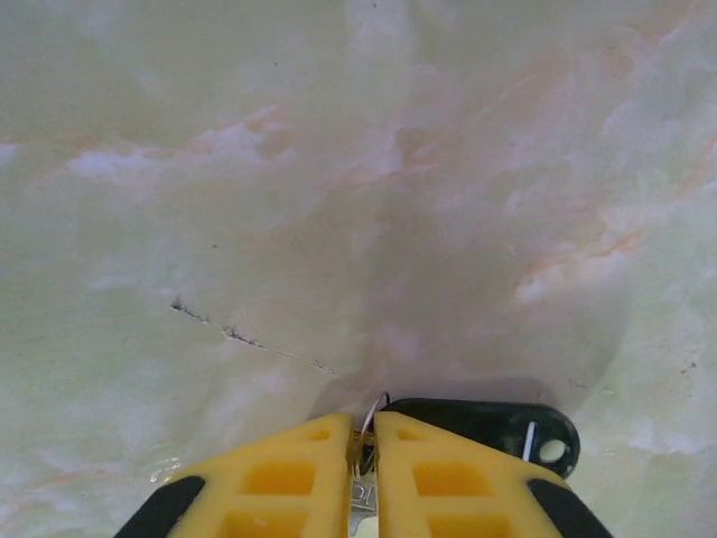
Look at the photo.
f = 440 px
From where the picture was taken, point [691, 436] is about 0.112m away.
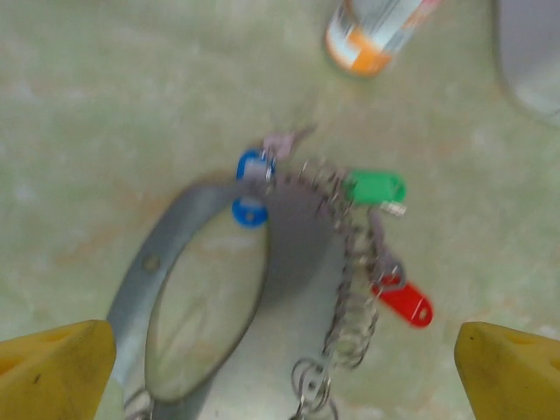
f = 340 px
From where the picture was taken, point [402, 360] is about 0.208m away.
